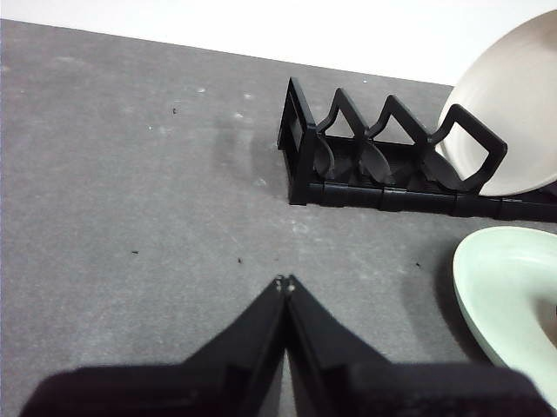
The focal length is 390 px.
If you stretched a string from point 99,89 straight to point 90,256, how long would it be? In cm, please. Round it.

Just about 29 cm.

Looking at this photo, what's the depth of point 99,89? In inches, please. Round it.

The depth is 19 in.

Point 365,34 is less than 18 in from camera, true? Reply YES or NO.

NO

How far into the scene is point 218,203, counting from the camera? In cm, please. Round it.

Its depth is about 34 cm.

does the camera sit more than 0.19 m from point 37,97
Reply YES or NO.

YES

